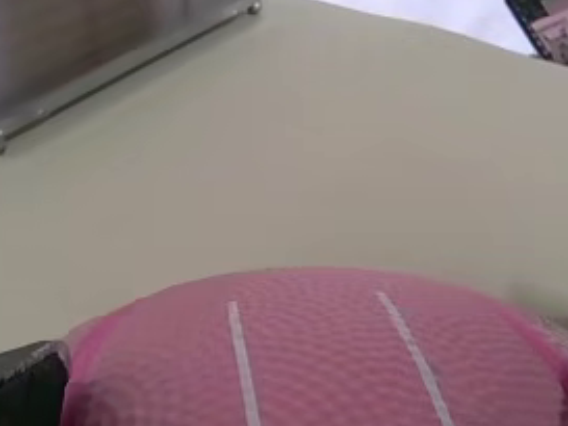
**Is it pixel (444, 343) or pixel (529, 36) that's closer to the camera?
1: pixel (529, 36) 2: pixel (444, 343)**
2: pixel (444, 343)

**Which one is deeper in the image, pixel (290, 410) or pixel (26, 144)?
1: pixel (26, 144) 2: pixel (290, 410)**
1: pixel (26, 144)

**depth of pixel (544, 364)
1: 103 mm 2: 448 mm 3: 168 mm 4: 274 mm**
1: 103 mm

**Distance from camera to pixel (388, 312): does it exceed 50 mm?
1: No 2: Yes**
2: Yes

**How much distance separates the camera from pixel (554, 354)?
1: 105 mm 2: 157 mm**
1: 105 mm

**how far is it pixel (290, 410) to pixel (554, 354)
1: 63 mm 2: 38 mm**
2: 38 mm

